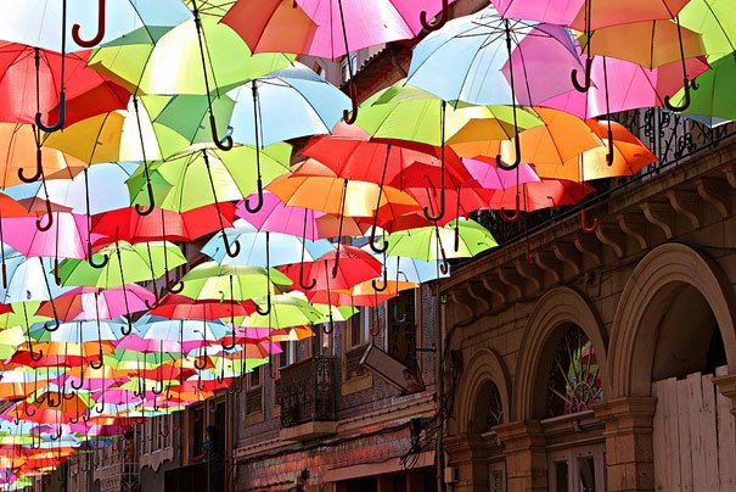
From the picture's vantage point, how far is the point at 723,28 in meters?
9.50

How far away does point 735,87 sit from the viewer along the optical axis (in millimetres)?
10609

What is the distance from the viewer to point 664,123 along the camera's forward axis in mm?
14625

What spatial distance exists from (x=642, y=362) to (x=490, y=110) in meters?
5.57

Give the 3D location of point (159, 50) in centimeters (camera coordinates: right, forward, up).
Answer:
(-149, 1002, 140)

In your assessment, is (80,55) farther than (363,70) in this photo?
No

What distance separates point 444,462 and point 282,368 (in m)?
9.38

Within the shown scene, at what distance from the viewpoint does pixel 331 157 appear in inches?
450

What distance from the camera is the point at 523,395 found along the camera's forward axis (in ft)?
60.2

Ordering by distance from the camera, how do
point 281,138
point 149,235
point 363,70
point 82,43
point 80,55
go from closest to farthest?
1. point 82,43
2. point 80,55
3. point 281,138
4. point 149,235
5. point 363,70

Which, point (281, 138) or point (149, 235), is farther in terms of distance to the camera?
point (149, 235)

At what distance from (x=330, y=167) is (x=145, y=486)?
3853 centimetres

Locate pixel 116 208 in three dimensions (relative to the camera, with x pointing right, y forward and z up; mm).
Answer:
(-2382, 13195, 351)

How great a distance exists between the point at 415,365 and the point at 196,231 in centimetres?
902

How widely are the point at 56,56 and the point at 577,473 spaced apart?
9.60 meters

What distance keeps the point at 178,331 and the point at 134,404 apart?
8.65 meters

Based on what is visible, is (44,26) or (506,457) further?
(506,457)

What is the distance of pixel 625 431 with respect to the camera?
15.2 m

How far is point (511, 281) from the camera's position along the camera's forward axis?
18.6 metres

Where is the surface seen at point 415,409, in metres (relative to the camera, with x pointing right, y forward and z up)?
(0.77, 22.62, -2.65)

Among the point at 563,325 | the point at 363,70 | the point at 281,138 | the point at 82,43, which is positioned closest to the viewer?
the point at 82,43

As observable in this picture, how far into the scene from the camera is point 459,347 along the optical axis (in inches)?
834

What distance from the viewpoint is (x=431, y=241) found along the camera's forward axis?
15609 millimetres
